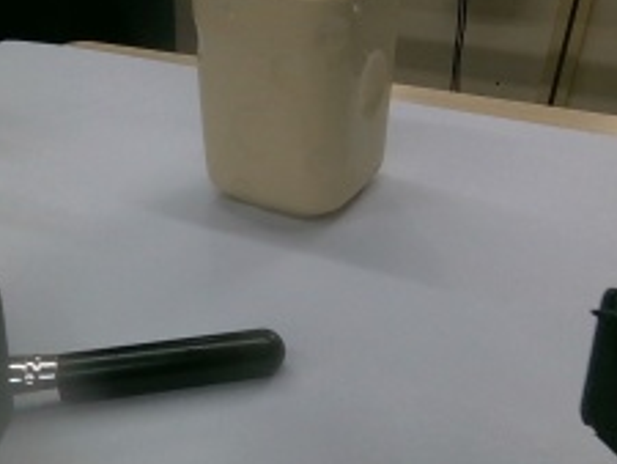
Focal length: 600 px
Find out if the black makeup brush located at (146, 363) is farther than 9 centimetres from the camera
yes
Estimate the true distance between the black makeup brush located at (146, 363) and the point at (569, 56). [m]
1.445 metres
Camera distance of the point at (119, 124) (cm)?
42.5 centimetres
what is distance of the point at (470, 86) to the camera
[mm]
1531 millimetres
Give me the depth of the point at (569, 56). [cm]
142.5 centimetres
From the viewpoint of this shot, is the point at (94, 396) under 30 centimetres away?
yes
